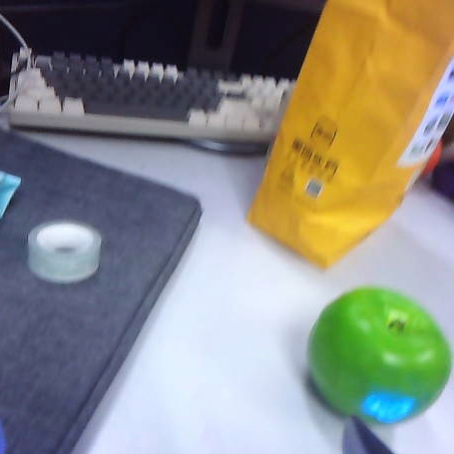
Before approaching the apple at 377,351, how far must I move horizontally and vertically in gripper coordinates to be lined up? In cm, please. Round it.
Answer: Right: 10 cm, down: 9 cm.
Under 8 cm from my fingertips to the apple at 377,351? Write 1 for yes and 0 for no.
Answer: 0
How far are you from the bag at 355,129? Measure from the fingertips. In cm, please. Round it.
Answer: Around 30 cm.
